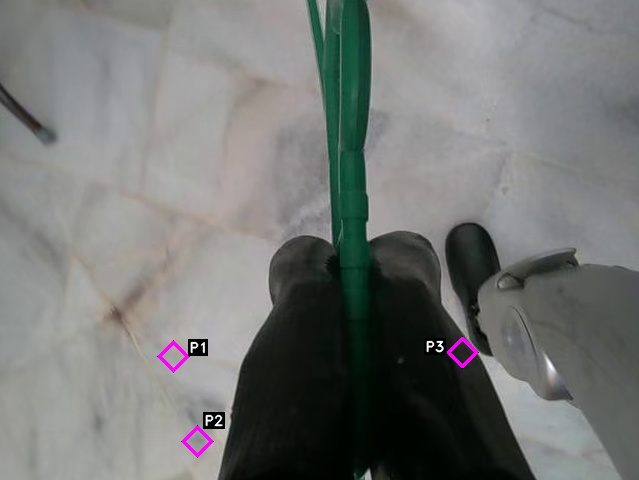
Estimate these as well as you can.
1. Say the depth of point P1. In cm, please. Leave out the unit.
73
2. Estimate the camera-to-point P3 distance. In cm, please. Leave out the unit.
6
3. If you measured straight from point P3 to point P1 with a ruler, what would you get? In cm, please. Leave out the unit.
74
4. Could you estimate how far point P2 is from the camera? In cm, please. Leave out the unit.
73
